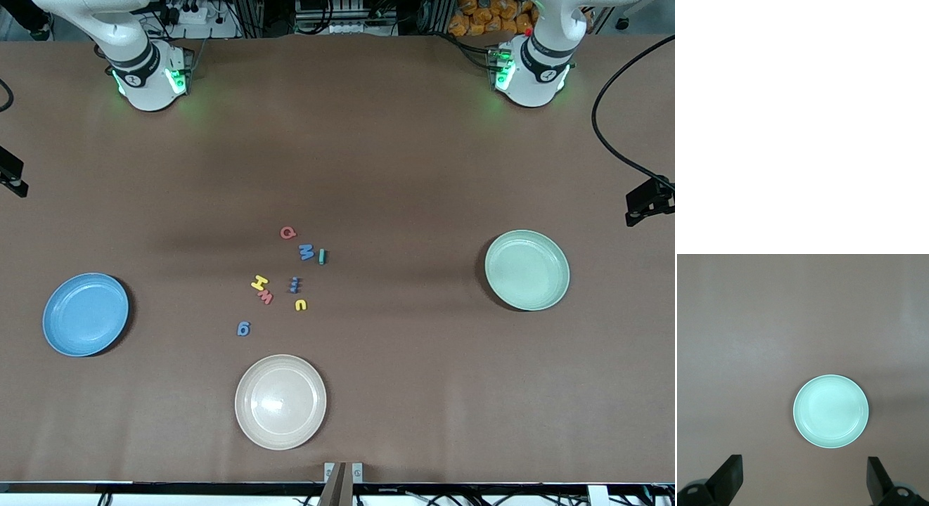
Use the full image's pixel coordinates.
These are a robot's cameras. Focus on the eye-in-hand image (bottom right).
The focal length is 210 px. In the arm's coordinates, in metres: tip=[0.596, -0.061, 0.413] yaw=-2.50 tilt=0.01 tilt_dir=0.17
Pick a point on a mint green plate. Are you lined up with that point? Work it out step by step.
Mint green plate: pixel (831, 411)
Going straight down, the gripper lands at: (816, 397)
Error right in the picture ~ 0.039 m
Error up in the picture ~ -0.041 m
Picture right, in the arm's axes = (cos(yaw), sin(yaw)) = (cos(-2.50), sin(-2.50)) = (-0.801, -0.598)
Picture up, in the arm's axes = (-sin(yaw), cos(yaw)) = (0.598, -0.801)
Move = error right * picture right + error up * picture up = 0.039 * (-0.801, -0.598) + (-0.041) * (0.598, -0.801) = (-0.056, 0.010) m
Target = tip + move = (0.596, -0.061) + (-0.056, 0.010) = (0.540, -0.051) m
Distance to move = sqrt((-0.056)**2 + 0.010**2) = 0.057 m
Lined up (within 0.02 m)? 0.057 >= 0.02, so no
